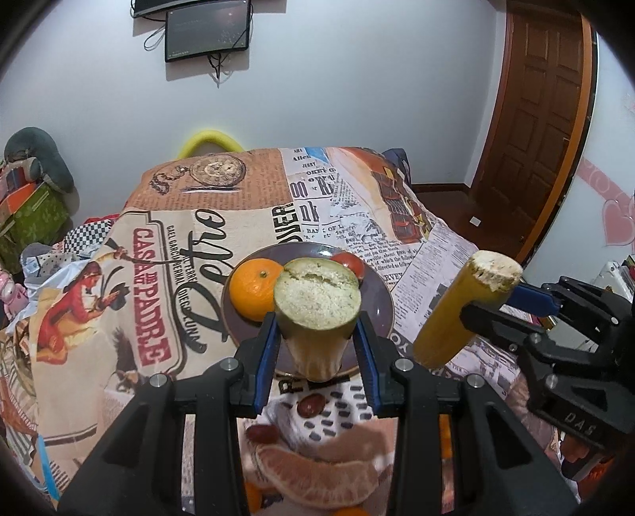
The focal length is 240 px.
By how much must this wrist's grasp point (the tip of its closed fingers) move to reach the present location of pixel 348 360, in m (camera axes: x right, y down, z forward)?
(0.029, 0.065, 0.085)

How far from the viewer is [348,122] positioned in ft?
4.112

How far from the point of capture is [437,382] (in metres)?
0.067

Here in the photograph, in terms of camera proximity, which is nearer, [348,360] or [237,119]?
[348,360]

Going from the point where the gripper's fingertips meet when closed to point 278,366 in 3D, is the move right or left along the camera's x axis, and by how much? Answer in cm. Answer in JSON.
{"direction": "left", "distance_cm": 3.6}

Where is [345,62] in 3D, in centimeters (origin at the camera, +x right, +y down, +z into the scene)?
(14.6, -102.4, 99.5)

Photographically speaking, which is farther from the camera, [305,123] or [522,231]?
[522,231]

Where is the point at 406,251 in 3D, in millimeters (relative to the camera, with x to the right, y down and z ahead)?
(137, -7, 362)

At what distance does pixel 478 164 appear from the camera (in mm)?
1700

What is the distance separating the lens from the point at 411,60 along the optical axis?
41.25 inches

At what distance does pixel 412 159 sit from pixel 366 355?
1.792 m

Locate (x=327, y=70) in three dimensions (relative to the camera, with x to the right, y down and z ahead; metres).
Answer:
(0.046, -0.962, 1.003)

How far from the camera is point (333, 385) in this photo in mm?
211

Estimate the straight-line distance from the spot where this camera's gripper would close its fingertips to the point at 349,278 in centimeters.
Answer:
4.5

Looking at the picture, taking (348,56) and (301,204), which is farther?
(348,56)

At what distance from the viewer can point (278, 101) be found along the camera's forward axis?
105.0 cm

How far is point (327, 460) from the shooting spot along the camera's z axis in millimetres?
154

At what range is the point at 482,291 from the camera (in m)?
0.107

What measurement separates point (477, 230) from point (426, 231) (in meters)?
1.473

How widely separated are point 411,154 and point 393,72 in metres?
0.624

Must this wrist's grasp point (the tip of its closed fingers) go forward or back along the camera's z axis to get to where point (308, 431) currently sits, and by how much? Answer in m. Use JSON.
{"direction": "forward", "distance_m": 0.045}

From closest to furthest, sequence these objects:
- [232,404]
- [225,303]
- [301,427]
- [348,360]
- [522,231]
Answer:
[232,404] → [301,427] → [348,360] → [225,303] → [522,231]

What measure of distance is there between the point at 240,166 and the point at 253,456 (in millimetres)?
535

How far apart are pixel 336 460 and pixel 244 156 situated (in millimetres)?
601

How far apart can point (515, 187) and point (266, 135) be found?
6.017ft

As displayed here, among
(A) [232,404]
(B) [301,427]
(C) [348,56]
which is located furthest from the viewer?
(C) [348,56]

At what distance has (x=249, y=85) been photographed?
945 mm
